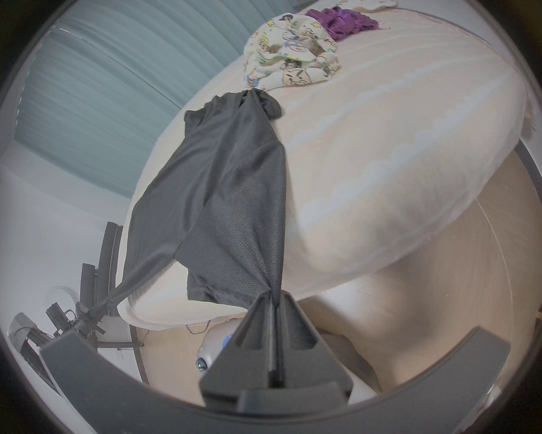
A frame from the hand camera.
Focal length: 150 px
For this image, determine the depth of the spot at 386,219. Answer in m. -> Somewhere near 0.092 m.
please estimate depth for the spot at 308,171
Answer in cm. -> 12.1 cm from the camera.
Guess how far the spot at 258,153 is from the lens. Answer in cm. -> The camera is 13.9 cm from the spot at 258,153.
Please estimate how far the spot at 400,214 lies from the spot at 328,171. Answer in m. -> Around 0.066 m, point to point.
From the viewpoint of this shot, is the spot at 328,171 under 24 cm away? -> Yes
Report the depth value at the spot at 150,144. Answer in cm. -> About 135.3 cm.
